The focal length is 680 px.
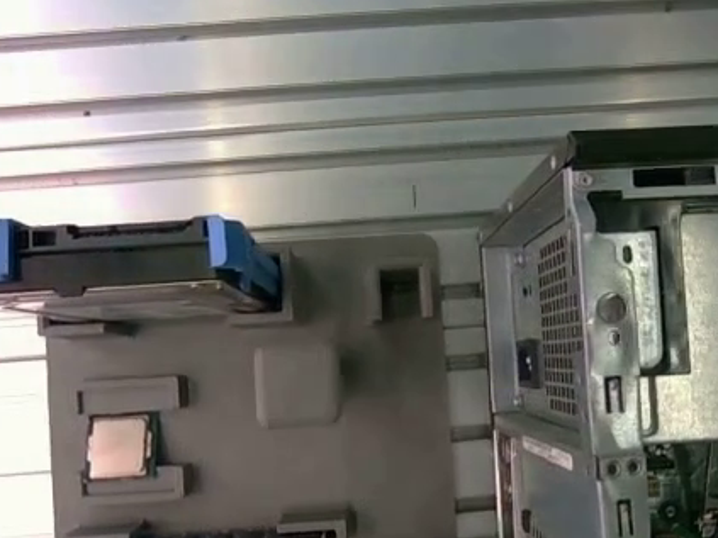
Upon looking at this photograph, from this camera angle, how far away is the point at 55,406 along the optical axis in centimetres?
36.7

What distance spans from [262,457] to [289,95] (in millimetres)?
205

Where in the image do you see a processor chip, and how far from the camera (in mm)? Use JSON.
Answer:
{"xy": [119, 445], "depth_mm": 354}

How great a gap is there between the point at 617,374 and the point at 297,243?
0.703 feet

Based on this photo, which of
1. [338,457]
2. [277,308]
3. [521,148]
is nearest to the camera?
[277,308]

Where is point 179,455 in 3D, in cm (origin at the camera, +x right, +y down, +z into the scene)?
(-9.8, 10.2, 36.1)

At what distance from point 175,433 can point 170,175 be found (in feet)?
0.48

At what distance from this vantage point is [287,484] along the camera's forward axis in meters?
0.36

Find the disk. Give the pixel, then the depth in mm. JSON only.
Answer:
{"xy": [95, 262], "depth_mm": 227}

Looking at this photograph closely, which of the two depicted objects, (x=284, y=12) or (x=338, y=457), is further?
(x=284, y=12)

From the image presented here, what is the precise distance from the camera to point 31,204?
390 mm

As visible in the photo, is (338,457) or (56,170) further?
(56,170)

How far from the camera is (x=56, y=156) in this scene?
39.4cm

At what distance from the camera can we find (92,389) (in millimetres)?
358

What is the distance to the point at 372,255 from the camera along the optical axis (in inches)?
14.91

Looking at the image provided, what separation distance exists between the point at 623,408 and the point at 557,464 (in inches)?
1.91

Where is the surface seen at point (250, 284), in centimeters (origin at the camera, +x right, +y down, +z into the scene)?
(-4.2, 0.6, 26.7)

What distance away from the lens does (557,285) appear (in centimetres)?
28.7

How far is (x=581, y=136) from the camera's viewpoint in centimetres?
21.2
